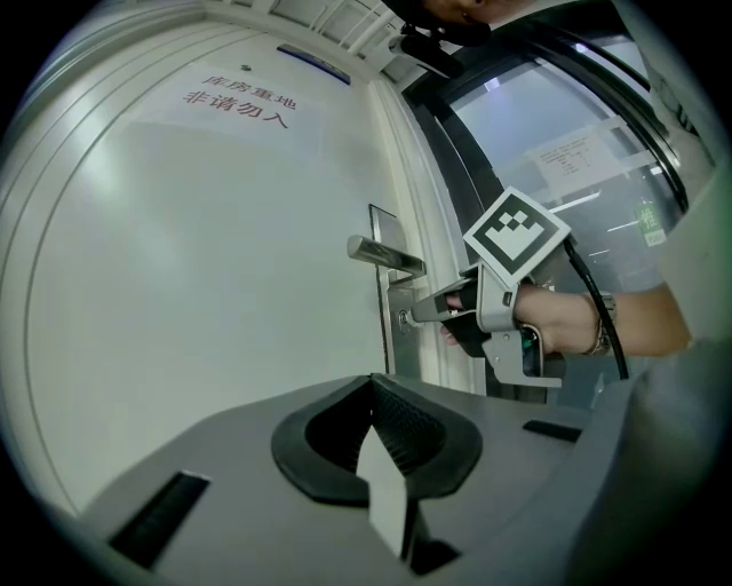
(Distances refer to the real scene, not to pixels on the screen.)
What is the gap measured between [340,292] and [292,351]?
0.285 ft

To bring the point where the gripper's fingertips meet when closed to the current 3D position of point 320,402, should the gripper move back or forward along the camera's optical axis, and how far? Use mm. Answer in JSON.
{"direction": "back", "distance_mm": 37}

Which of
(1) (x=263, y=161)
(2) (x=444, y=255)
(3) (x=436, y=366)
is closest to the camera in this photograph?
(1) (x=263, y=161)

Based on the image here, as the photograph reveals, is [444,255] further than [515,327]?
Yes

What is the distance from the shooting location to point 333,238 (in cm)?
21.7

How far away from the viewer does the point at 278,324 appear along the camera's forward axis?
15.4 centimetres

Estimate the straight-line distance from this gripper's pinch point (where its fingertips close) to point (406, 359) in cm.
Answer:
15.3

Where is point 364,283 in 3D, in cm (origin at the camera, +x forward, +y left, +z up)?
(23.4, 0.5, 1.2)

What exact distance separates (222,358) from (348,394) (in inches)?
4.62

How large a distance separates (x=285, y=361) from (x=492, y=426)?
164 mm

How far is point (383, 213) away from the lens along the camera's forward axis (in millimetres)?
291

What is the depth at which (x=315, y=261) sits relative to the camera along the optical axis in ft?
0.64

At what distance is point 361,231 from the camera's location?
0.25m

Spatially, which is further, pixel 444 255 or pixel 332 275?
pixel 444 255

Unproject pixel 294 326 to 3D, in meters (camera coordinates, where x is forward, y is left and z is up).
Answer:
(0.164, 0.074, -0.035)

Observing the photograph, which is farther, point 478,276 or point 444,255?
point 444,255

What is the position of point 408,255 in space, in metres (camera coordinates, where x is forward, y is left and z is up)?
(0.198, -0.048, 0.043)

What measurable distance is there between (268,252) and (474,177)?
833mm

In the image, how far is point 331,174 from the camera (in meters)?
0.24

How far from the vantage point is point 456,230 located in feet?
1.61

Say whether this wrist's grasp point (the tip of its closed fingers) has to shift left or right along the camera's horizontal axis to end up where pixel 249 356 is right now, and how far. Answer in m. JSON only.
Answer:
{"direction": "left", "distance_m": 0.113}

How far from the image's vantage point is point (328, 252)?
8.20 inches

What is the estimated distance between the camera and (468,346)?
18.5 cm

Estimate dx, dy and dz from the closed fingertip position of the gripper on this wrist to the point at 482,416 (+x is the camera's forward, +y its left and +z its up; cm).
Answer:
(-5.4, -4.0, 0.1)

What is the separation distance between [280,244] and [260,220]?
35 mm

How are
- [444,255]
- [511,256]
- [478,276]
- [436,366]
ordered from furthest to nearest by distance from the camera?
[444,255], [436,366], [478,276], [511,256]

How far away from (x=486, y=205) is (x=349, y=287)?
2.256 ft
